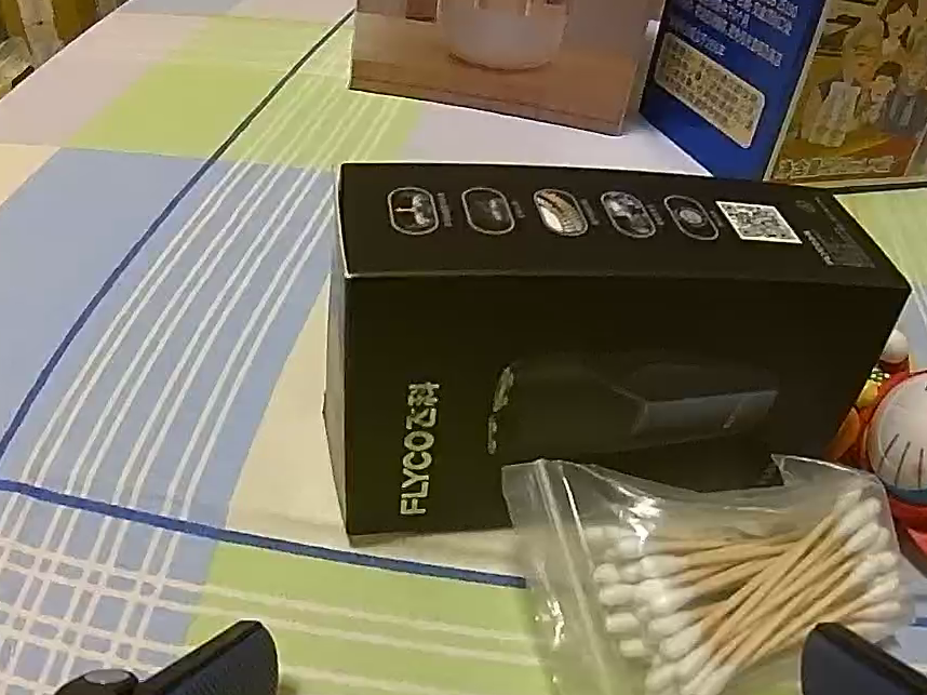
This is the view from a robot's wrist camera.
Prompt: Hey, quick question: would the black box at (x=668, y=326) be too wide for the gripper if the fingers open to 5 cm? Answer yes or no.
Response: Yes

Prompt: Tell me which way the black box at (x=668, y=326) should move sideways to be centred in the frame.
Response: left

